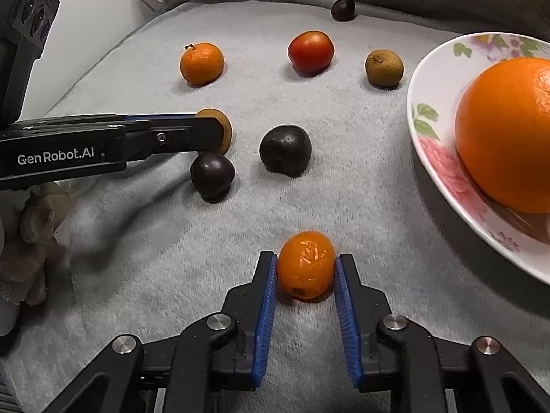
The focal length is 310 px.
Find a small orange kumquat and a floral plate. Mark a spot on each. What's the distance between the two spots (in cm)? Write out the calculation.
Small orange kumquat: at (306, 265), depth ≈ 11.7 cm
Floral plate: at (432, 148), depth ≈ 12.8 cm
Gap in the image plane ≈ 7.3 cm
Depth gap = 12.8 - 11.7 = 1.1 cm
Distance = √(gap in the image plane² + depth gap²) = √(7.3² + 1.1²) = 7.4 cm
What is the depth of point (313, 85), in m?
0.211
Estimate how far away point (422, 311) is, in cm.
11.2
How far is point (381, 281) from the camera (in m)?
0.124
